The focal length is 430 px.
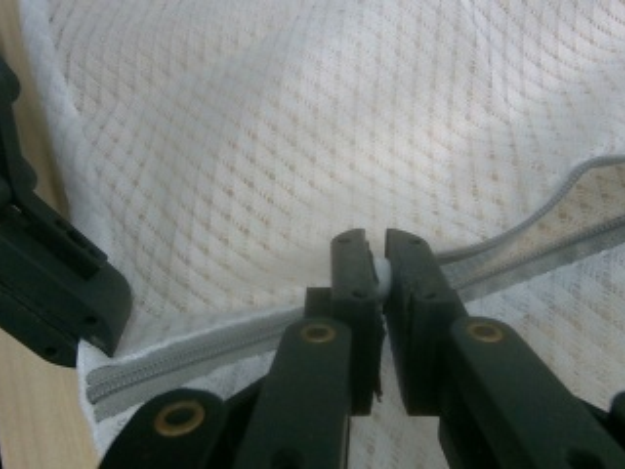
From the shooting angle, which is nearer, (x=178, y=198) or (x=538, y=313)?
(x=538, y=313)

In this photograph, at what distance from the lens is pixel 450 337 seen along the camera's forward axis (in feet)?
0.223

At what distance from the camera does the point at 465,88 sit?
137mm

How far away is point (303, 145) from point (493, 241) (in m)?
0.068

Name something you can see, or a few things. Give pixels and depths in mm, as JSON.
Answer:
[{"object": "zipper", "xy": [586, 241], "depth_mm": 119}]

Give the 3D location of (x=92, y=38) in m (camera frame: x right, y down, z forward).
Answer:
(-0.087, -0.078, 0.172)

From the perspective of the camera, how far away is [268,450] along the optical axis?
0.158 feet

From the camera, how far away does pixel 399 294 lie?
3.18 inches

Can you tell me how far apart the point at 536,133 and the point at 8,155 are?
0.144m

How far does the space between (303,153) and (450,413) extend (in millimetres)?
97

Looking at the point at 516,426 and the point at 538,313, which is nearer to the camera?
the point at 516,426

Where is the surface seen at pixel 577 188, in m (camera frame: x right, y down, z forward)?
(0.080, -0.014, 0.124)

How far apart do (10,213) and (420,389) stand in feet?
0.323

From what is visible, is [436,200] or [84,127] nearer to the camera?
[436,200]

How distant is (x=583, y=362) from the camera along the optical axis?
4.42 inches

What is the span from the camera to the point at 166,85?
6.29 inches

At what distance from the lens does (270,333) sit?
104 millimetres

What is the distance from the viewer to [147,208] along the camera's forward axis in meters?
0.147
